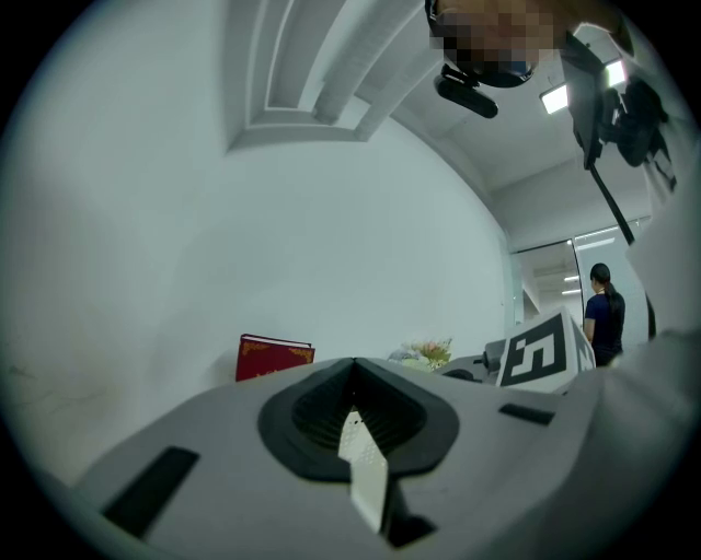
is the camera less than 200 mm away from the surface at (300, 178)
A. Yes
B. No
Answer: B
Answer this for the image: the surface at (308, 198) closer to the camera than the surface at (405, 174)?
A. No
B. Yes
Answer: B
closest to cam between the surface at (450, 350) and the surface at (211, 314)?
A. the surface at (211, 314)
B. the surface at (450, 350)
Answer: A
What is the depth value of the surface at (307, 222)?
A. 1060 mm
B. 2156 mm
C. 521 mm
Answer: C
Tell me the distance from the viewpoint to the surface at (324, 161).
A. 585 mm
B. 183 mm
C. 327 mm
D. 1045 mm
Answer: A
Estimate how far the surface at (324, 161) lies from the surface at (211, 314) in the physical scene.
A. 671 mm
B. 459 mm
Answer: A
dist the surface at (307, 222) to the surface at (308, 198)?
A. 48 mm
B. 95 mm
Answer: B
